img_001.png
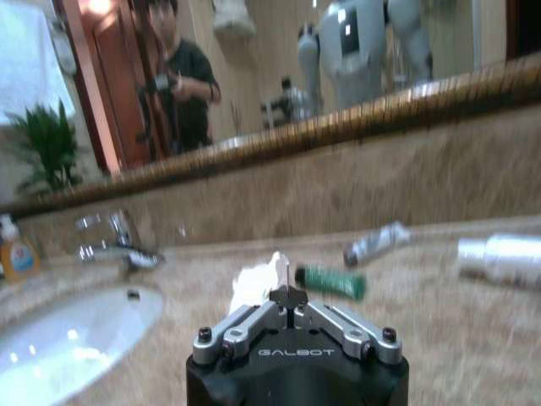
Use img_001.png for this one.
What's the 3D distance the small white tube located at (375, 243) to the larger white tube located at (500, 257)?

16.0cm

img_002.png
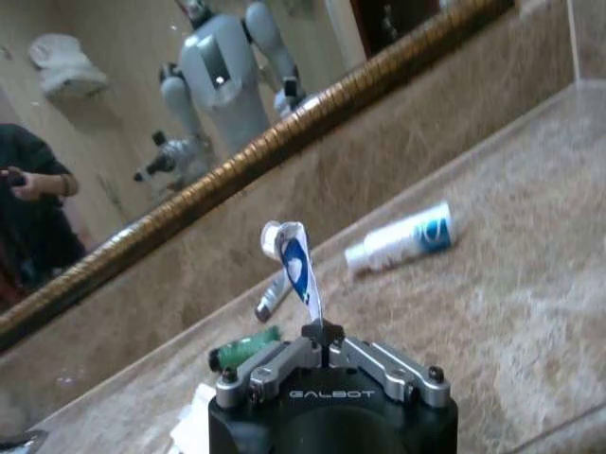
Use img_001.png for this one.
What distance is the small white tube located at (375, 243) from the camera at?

44.3cm

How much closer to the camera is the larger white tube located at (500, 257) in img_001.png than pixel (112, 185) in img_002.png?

184.3cm

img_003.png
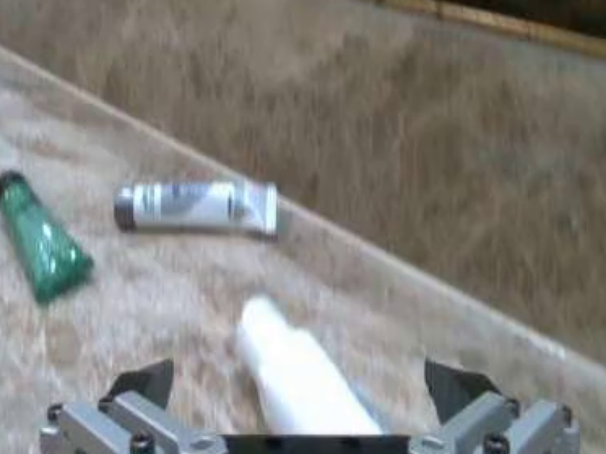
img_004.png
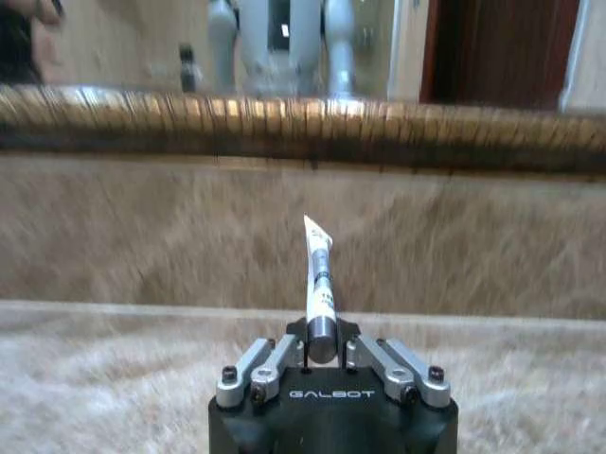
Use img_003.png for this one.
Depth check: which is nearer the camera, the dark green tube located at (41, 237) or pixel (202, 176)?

the dark green tube located at (41, 237)

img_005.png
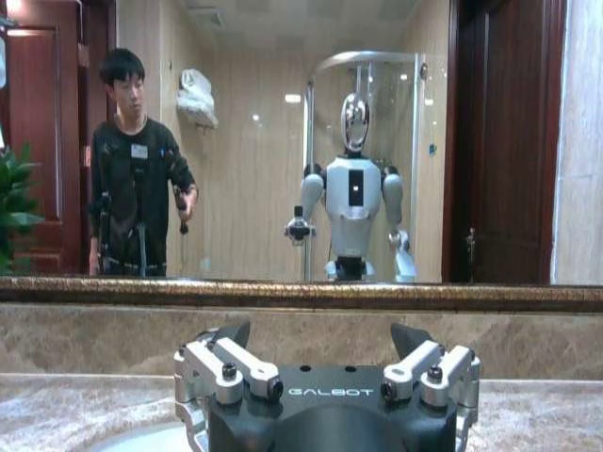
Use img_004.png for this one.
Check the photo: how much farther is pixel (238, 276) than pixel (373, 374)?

20.2cm

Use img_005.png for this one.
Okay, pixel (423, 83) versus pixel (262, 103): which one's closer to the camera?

pixel (423, 83)

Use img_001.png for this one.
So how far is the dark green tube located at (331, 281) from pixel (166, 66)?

160.9cm

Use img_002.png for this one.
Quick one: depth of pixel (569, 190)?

34.3cm

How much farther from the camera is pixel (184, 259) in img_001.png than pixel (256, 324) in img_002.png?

18.4cm

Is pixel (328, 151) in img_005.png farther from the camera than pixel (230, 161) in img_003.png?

yes

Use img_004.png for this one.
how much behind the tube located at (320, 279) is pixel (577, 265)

10.2cm

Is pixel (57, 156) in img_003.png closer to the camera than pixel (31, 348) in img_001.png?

yes

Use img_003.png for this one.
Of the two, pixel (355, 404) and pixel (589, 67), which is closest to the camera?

pixel (355, 404)

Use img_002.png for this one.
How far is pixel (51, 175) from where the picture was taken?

139.6cm

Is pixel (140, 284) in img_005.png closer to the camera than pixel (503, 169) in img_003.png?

no

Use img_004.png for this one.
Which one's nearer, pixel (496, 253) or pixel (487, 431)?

pixel (487, 431)

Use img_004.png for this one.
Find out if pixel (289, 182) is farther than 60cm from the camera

no

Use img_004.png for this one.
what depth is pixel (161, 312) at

34.6cm

